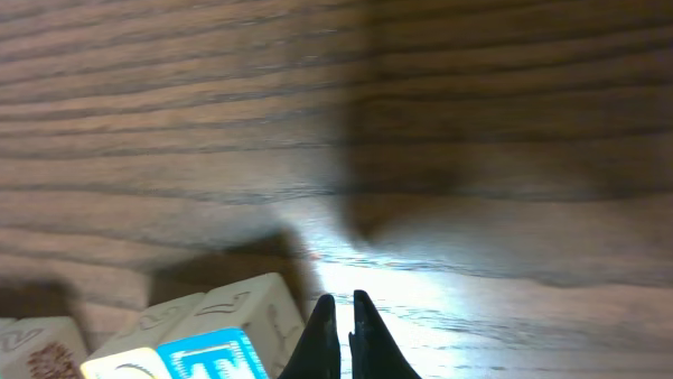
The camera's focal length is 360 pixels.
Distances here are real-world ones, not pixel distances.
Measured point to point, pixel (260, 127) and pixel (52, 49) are 7.6 cm apart.
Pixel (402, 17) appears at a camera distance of 9.5 cm.
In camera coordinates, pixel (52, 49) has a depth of 11.7 cm.
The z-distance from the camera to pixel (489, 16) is 9.1 cm.
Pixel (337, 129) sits 10.6 cm from the camera.
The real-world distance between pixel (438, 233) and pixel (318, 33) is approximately 6.7 cm.
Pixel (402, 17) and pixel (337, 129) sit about 3.4 cm from each other.
